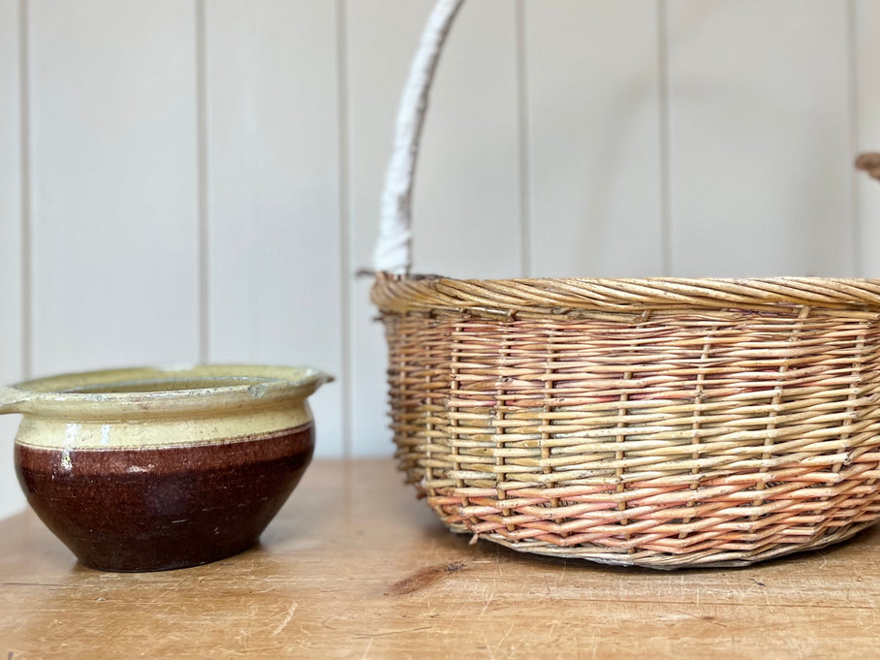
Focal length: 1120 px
the basket base at (668, 560) span (centimetres) = 18.8
the glazed stoneware bowl at (162, 457) to the wicker basket at (664, 351) dist (centimetres) = 22.3
the basket base at (668, 560) camera range (centimetres) = 48.9
